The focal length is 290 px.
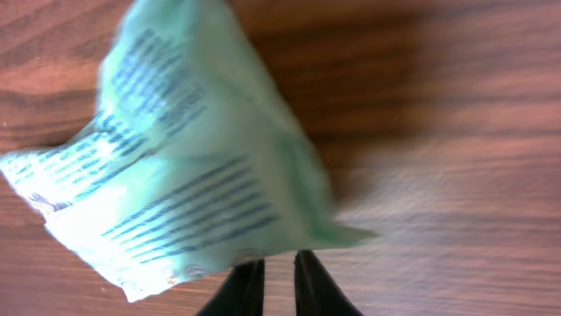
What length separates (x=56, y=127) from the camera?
0.113 meters

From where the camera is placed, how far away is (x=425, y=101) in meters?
0.079

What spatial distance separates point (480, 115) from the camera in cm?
7.8

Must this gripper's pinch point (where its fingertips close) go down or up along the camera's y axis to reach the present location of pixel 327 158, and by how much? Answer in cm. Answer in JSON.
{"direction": "up", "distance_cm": 3.4}

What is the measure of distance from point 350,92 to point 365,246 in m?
0.058

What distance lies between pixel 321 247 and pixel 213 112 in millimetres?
64

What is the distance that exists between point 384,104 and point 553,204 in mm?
59

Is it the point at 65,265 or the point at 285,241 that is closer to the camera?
the point at 285,241

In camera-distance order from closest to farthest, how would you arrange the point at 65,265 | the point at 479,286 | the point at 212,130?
the point at 212,130 < the point at 479,286 < the point at 65,265

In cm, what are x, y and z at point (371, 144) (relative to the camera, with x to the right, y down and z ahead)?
(2.9, -0.4, 8.8)

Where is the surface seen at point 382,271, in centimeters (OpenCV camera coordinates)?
(4.0, 4.4, 10.9)

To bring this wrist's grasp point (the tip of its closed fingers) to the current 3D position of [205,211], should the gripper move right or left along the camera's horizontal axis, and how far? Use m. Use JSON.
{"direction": "left", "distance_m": 0.020}

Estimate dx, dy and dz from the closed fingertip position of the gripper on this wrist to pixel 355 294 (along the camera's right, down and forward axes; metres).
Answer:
(0.032, 0.022, 0.022)

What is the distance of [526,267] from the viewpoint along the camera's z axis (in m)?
0.095

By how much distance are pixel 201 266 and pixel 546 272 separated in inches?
4.44

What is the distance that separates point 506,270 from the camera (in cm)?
9.7

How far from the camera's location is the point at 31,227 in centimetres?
14.6

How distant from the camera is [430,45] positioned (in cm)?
7.3

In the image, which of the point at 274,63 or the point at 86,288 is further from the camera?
the point at 86,288

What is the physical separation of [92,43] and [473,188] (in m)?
0.131

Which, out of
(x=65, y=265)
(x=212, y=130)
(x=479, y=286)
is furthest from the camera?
(x=65, y=265)

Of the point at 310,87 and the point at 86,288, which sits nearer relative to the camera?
the point at 310,87

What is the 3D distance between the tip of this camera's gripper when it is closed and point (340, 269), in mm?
32

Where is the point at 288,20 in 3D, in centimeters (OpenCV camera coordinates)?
(0.3, -3.7, 7.8)

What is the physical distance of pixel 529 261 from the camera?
3.69 inches

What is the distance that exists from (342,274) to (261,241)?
5.2 centimetres

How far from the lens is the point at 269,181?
0.253ft
